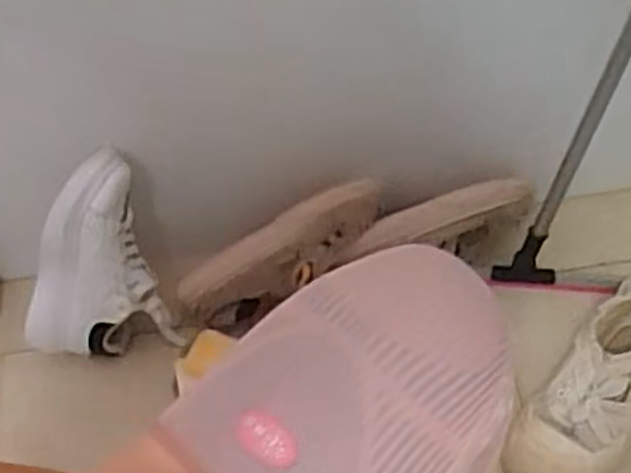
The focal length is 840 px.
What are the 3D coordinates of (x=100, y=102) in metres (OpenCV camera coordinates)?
(-0.226, -0.140, 0.942)

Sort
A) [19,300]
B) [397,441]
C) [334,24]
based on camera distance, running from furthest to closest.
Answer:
[19,300] > [334,24] > [397,441]

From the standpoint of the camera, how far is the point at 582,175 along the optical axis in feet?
3.81

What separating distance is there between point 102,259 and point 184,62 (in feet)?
0.72

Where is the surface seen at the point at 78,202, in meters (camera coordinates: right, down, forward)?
(-0.238, -0.033, 0.895)

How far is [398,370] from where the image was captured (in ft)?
1.29

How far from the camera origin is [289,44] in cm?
88.1

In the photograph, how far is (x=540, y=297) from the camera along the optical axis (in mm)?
997

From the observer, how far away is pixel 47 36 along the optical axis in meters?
0.86

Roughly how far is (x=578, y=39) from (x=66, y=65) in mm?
531

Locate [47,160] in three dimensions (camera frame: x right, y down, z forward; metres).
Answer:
(-0.296, -0.082, 0.988)

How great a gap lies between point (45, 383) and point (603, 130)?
77.0cm

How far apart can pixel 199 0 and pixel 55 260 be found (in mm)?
335

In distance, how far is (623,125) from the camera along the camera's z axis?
3.610 feet

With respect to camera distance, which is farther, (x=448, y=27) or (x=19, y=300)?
(x=19, y=300)

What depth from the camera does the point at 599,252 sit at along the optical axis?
1.01m

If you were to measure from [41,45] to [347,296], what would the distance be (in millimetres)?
569

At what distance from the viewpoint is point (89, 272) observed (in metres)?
0.91

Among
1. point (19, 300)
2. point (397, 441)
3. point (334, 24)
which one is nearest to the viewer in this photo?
point (397, 441)

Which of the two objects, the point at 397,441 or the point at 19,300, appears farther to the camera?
the point at 19,300

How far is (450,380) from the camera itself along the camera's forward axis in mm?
396

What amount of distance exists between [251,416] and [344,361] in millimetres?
50
